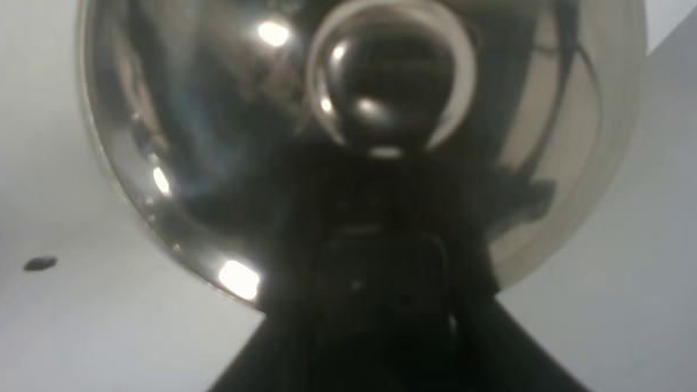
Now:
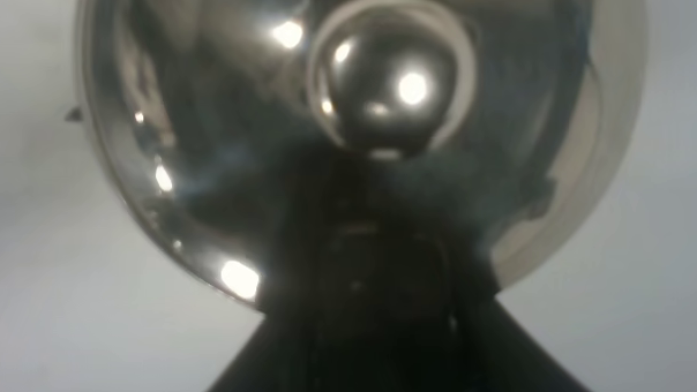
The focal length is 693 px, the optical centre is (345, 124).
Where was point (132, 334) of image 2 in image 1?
[202, 357]
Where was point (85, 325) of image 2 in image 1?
[157, 347]
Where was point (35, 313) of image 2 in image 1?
[106, 334]
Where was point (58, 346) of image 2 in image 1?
[129, 368]
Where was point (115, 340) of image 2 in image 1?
[186, 362]
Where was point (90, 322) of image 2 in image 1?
[161, 344]
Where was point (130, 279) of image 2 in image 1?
[202, 300]
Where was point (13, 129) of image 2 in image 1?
[87, 147]
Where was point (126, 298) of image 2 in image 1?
[197, 319]
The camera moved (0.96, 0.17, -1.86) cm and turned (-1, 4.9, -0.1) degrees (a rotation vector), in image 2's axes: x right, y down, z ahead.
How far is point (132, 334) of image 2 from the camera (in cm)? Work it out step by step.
Same point in image 1: (202, 357)
Lens distortion: small
With the camera's turn undone = (202, 357) rotated by (1, -4.9, 0.1) degrees = (140, 348)
Disparity in y = 348 − 334 = 14 px
Pixels from centre = 348 − 124 = 224 px
Depth = (focal length × move down − pixels from centre × move ahead) / disparity = (693 × 0.17 − 224 × (-1.86)) / 14 = (117.81 − (-416.64)) / 14 = 534.45 / 14 = 38.2 cm
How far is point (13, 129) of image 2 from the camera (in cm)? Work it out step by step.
Same point in image 1: (87, 147)
Lens distortion: small
With the camera's turn undone = (87, 147) rotated by (1, -4.9, 0.1) degrees = (17, 135)
Disparity in y = 135 − 129 = 6 px, too small to triangulate
Depth by eye ≈ 24.4 cm
